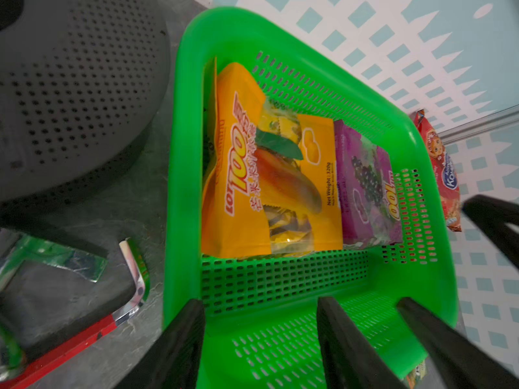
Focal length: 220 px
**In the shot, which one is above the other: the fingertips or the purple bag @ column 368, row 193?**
the purple bag @ column 368, row 193

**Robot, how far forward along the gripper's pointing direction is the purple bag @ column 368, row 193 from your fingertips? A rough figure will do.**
18 cm

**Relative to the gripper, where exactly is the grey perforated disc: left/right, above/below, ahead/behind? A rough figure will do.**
left 11 cm, then up 8 cm, then forward 6 cm

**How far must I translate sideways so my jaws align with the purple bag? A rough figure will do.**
right 14 cm

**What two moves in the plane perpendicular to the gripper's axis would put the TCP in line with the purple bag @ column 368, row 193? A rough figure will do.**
right 14 cm, then down 4 cm

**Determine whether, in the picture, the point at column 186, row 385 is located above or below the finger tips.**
below

